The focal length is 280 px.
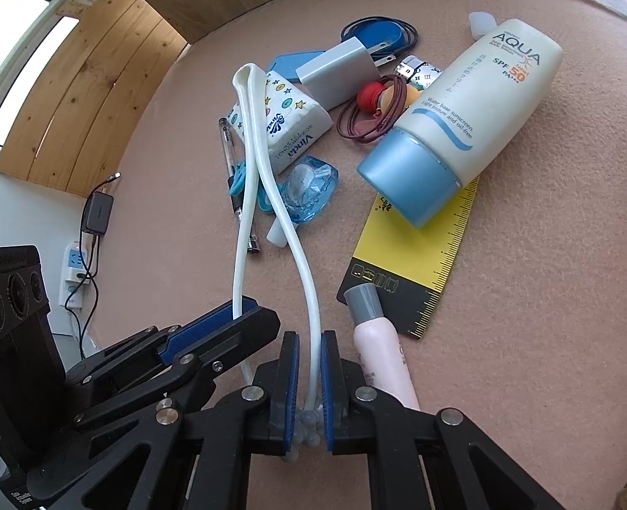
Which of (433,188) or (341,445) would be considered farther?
(433,188)

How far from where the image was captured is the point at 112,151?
384 mm

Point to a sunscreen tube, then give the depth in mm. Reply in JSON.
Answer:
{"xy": [465, 113], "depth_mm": 92}

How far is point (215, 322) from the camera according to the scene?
127 millimetres

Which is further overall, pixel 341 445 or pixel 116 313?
pixel 116 313

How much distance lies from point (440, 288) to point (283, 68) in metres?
0.22

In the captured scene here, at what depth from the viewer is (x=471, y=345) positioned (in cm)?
10.4

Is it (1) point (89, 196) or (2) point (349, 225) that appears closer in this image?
(2) point (349, 225)

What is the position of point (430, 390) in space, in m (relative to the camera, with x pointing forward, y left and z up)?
(0.108, -0.054, -0.061)

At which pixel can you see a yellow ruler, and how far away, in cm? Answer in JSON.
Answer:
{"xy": [424, 261], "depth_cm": 12.3}

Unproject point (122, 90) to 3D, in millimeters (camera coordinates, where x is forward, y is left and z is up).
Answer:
(367, 360, 320)

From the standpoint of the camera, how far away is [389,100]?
0.13m

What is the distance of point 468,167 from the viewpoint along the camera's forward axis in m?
0.10

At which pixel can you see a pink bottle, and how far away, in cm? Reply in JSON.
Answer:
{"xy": [379, 351], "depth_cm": 10.8}

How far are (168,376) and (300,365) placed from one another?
0.08 metres

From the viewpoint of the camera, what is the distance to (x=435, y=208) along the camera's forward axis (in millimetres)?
110

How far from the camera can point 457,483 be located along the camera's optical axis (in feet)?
0.13

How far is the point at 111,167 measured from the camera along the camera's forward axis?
1.279ft

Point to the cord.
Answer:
(303, 270)

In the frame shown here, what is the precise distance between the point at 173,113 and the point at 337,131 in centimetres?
28.5

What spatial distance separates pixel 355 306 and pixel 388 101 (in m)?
0.11
